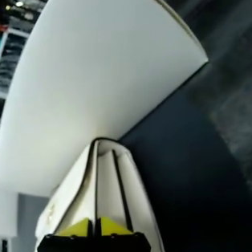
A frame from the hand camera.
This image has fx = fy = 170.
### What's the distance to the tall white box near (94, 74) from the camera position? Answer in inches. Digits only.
5.9

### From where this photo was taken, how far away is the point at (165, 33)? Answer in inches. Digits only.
5.3

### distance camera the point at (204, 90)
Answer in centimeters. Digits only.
14.9

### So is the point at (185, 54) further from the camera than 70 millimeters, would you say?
yes

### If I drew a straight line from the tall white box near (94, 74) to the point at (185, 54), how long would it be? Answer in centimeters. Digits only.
9.2

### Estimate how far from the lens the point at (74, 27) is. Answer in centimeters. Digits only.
11.3

